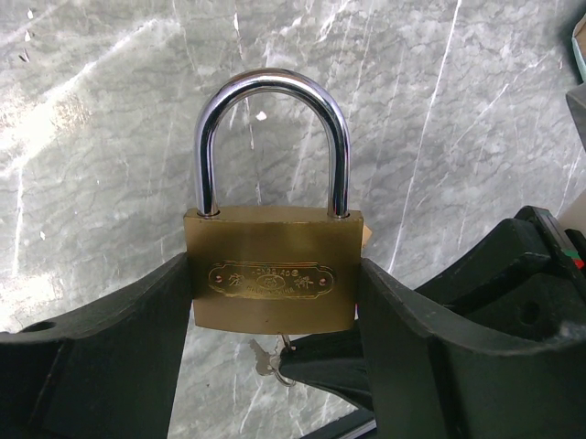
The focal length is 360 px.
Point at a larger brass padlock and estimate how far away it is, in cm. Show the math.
Position in the image: (276, 269)
Opposite edges: (273, 69), (273, 333)
Span in the image = 333 - 69 = 264 px
Real span: about 9.9 cm
Depth = focal length * real span / span in the image = 360 * 9.9 / 264 = 13.5 cm
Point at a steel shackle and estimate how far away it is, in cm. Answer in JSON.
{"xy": [251, 82], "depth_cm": 11.9}
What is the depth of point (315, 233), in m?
0.13
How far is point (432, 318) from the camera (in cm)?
8.4
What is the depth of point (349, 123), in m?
0.26
